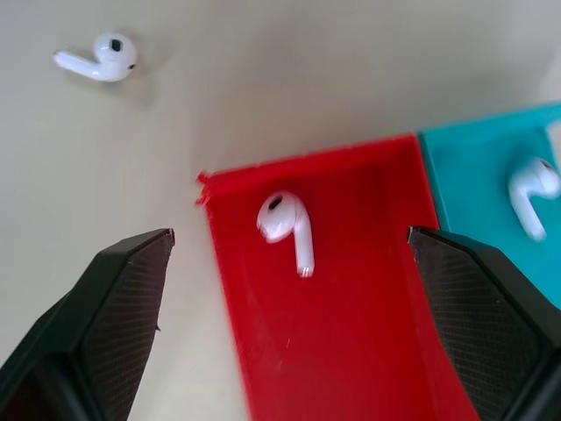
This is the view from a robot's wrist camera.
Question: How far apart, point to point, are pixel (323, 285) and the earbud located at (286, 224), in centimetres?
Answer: around 3.6 cm

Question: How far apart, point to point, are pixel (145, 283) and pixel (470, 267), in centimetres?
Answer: around 7.2 cm

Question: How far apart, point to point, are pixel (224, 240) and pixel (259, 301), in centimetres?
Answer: around 3.2 cm

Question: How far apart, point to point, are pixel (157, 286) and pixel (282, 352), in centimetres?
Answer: around 8.9 cm

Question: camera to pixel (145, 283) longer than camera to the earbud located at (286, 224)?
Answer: no

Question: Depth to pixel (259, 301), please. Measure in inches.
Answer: around 6.2 in

